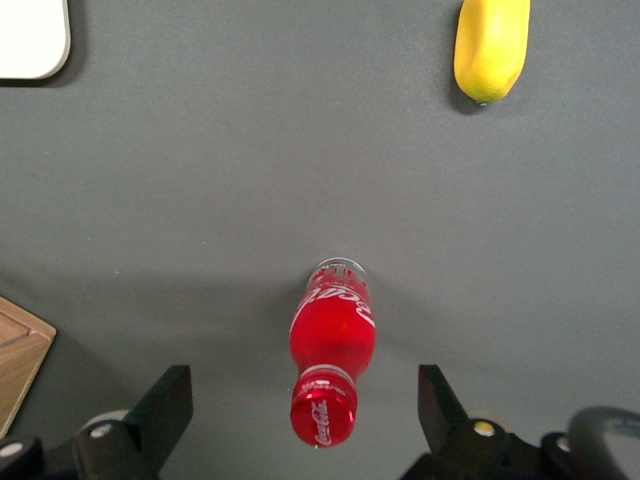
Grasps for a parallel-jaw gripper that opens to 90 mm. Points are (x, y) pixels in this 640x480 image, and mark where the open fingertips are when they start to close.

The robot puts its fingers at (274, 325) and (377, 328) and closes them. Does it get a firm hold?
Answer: No

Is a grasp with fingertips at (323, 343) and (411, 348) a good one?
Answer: No

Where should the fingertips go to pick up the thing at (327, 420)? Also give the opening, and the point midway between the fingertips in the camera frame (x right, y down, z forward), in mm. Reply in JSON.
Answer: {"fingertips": [[276, 379], [377, 379]], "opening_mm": 48, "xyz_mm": [1, 66, 182]}

